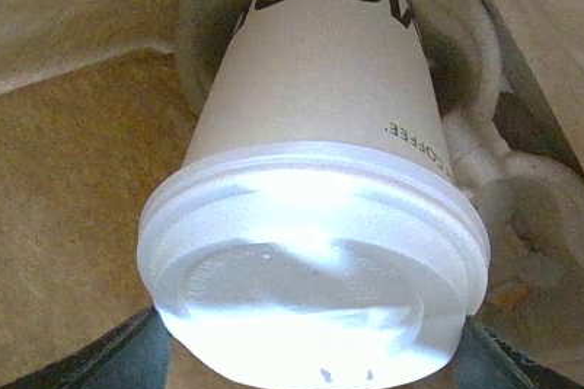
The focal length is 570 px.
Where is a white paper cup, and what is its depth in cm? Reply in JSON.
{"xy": [315, 248], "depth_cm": 11.8}
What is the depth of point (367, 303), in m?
0.131
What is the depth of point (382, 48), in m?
0.163
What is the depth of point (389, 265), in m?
0.123
